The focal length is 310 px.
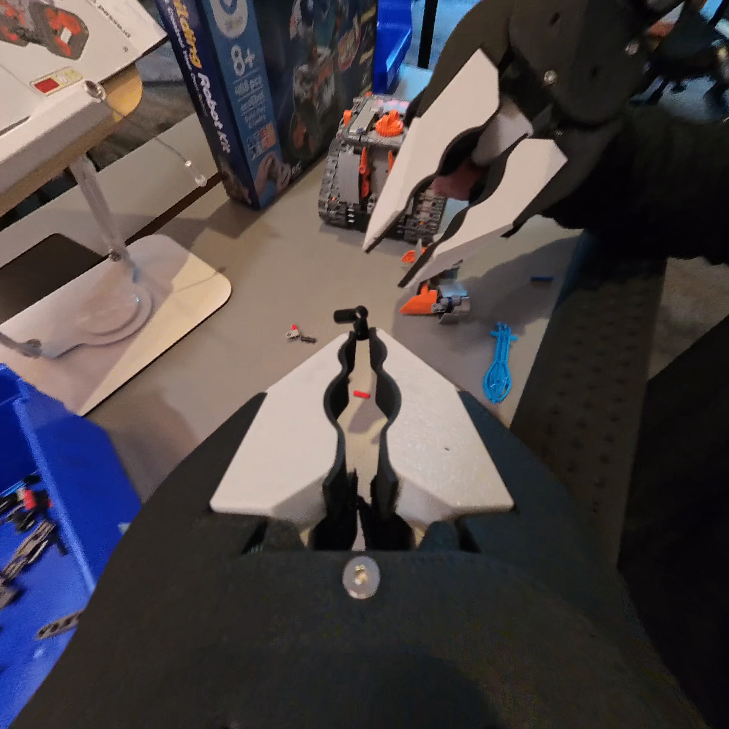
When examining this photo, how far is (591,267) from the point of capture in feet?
1.193

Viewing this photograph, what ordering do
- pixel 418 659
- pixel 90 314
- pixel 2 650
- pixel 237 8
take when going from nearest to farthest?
pixel 418 659
pixel 2 650
pixel 237 8
pixel 90 314

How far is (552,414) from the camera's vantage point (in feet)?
0.915

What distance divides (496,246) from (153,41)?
1.350 ft

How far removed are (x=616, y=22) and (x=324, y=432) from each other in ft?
0.744

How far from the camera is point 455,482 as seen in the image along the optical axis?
6.8 centimetres

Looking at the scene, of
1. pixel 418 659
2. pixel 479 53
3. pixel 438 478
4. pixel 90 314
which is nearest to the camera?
pixel 418 659

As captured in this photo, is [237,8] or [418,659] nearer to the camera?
[418,659]

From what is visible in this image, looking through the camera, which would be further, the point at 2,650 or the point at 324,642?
the point at 2,650

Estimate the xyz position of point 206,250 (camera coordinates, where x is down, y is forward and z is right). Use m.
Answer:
(-0.149, 0.398, -0.206)

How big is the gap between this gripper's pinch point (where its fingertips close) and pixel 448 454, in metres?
0.088

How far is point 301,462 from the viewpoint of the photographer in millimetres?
72

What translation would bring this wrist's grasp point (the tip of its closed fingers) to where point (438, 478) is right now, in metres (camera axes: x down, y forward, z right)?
(0.041, -0.083, 0.017)

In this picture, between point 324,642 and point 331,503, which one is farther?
point 331,503

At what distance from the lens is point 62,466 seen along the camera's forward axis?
0.625 feet

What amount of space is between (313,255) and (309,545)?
0.324 metres

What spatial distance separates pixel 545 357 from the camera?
12.35 inches

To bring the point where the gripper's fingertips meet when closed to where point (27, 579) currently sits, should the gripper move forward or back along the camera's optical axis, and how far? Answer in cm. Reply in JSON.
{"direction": "forward", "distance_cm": 8.1}

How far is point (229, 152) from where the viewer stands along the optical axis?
366 mm

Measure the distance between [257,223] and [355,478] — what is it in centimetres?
36.1

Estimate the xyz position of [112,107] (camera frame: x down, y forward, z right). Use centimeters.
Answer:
(-21.1, 25.1, -20.7)

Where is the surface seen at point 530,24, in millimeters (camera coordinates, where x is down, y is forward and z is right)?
(-155, 140, 76)

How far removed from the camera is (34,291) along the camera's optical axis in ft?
1.198

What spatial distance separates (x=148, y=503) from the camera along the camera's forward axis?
6.4 centimetres

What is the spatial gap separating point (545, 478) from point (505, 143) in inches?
7.56

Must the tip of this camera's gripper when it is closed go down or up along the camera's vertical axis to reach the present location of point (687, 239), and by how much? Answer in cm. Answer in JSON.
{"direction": "up", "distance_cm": 11.0}

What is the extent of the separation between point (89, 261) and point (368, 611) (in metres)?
0.515
